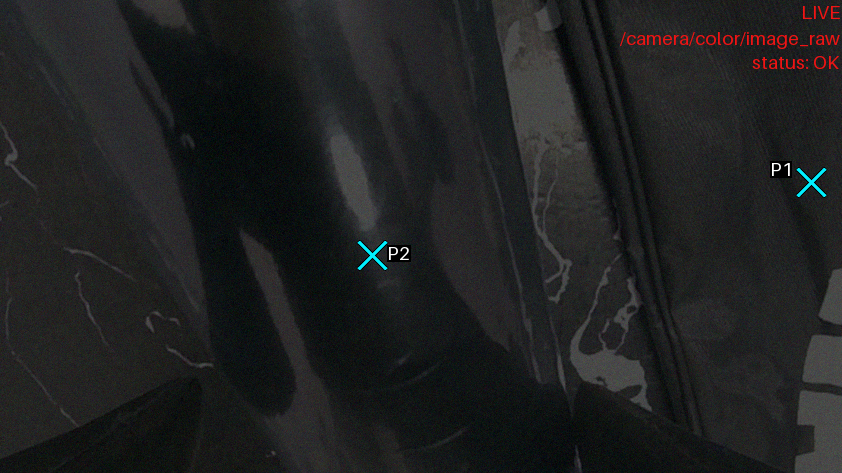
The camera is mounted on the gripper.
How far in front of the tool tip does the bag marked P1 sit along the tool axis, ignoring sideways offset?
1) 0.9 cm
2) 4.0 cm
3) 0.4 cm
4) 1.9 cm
2)
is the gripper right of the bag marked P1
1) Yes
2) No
2)
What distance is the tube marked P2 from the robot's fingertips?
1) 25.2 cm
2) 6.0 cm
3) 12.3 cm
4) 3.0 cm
2)
